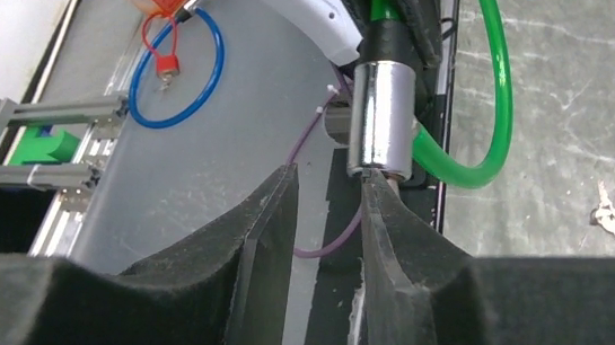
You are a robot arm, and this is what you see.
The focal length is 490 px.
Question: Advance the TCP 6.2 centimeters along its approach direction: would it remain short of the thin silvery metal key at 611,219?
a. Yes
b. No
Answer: a.

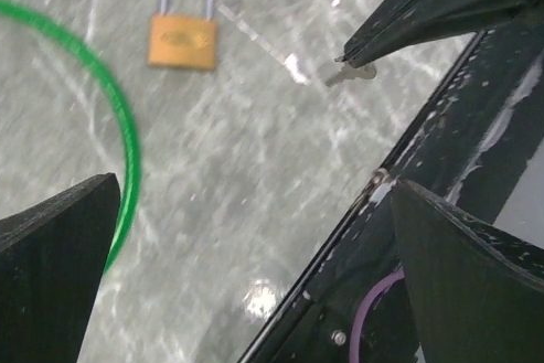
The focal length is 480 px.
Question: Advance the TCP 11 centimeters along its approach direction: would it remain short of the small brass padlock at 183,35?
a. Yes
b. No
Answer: a.

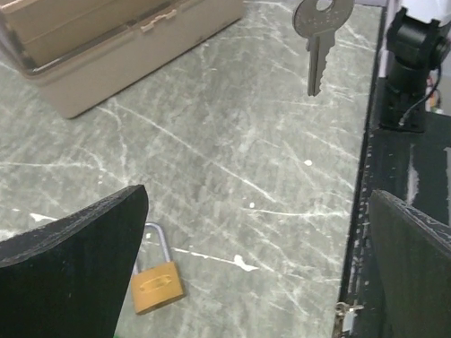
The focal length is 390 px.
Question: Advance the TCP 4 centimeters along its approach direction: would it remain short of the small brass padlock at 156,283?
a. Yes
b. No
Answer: a.

